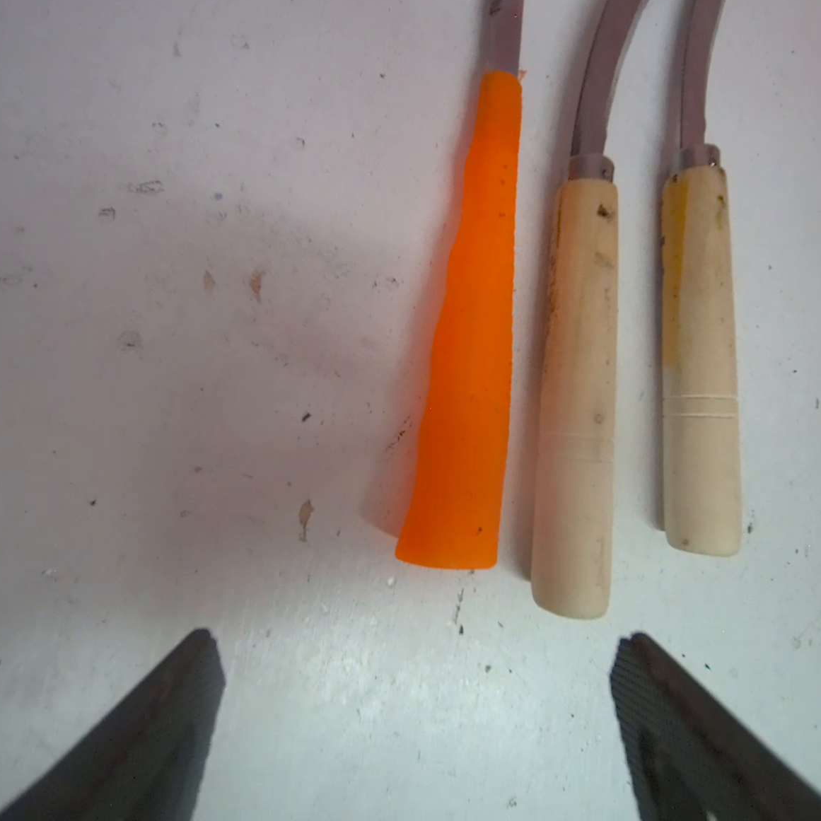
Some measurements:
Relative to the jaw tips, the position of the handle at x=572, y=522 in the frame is higher.
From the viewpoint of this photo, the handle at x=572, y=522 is 14.2 cm away.
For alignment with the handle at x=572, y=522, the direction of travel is right.
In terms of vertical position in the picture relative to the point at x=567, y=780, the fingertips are further up.
